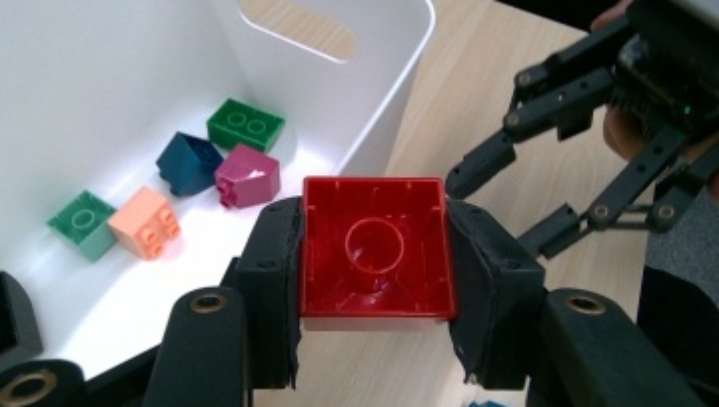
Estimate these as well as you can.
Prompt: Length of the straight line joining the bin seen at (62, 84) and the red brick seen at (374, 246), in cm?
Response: 22.8cm

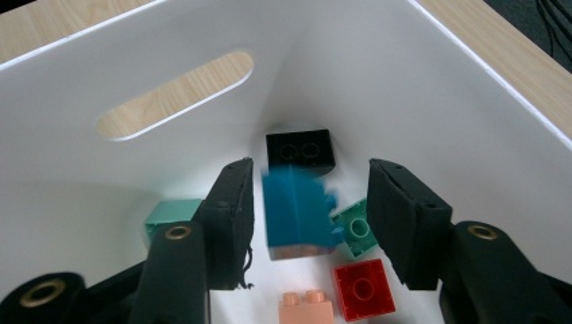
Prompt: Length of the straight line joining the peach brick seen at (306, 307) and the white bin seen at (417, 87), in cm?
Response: 13.3cm

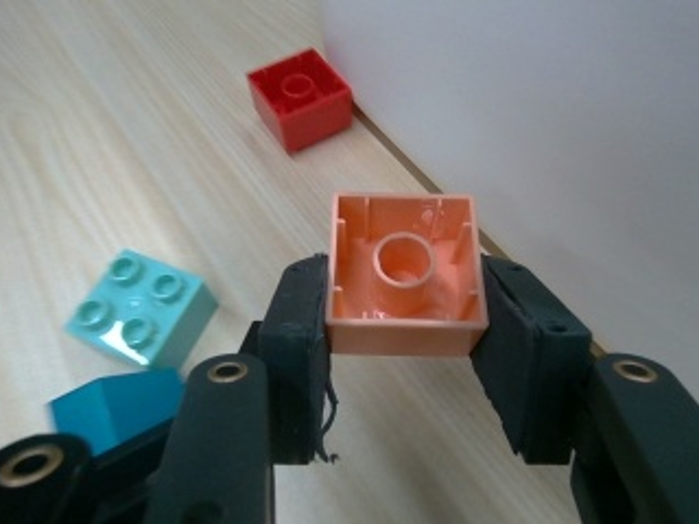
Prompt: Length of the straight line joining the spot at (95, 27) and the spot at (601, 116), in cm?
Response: 26.0cm

